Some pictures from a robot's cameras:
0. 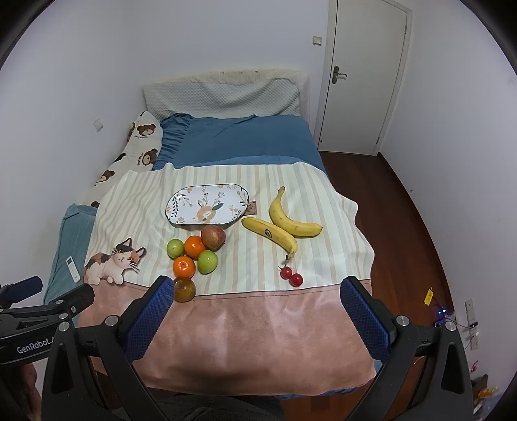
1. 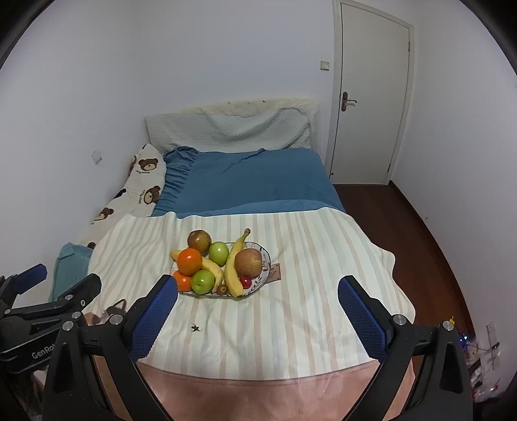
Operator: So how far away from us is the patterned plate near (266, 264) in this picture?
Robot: 0.46 m
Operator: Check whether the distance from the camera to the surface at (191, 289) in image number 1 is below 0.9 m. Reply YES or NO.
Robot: YES
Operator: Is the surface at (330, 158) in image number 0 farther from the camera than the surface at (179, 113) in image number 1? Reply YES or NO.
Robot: YES
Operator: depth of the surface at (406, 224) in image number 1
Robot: 1.53 m
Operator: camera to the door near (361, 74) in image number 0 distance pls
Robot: 1.31 m
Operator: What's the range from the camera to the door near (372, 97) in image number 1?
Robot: 1.34 m
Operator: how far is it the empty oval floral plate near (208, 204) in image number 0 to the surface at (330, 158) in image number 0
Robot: 1.78 m
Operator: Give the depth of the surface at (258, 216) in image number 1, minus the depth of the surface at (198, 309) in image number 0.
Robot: 0.19 m
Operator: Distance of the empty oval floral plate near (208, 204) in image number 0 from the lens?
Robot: 0.61 m
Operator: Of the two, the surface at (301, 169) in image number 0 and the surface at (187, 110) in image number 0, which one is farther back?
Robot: the surface at (187, 110) in image number 0
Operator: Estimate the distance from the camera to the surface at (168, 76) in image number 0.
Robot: 1.33 m
